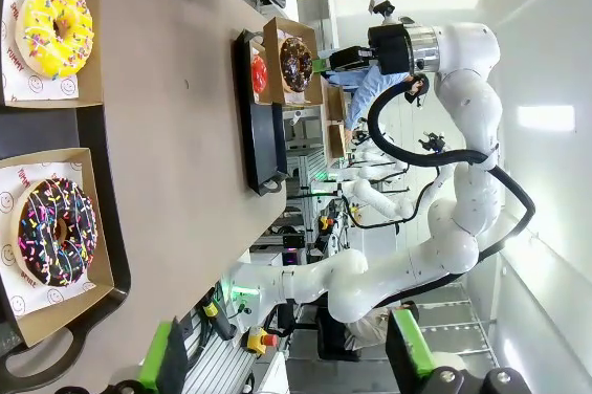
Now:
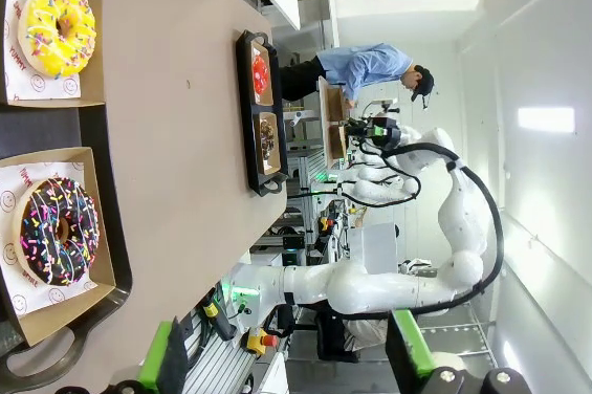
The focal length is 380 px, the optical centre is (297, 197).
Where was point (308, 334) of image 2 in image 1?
[309, 333]
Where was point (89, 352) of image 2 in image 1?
[88, 352]
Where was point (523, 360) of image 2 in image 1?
[523, 359]
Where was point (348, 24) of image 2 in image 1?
[347, 23]
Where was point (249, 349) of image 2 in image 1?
[250, 349]
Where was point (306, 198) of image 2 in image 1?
[306, 197]
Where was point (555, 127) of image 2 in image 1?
[555, 125]
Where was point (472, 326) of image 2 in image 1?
[472, 324]
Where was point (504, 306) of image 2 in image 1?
[505, 304]
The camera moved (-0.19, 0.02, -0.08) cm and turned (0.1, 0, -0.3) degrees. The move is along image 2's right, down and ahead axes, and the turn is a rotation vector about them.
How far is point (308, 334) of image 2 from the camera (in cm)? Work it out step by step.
Match in image 1: (309, 333)
Lens distortion: too large to triangulate
Estimated depth ≈ 426.9 cm
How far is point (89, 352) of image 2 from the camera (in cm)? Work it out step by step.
Match in image 1: (88, 352)
Lens distortion: too large to triangulate
Estimated depth ≈ 33.7 cm
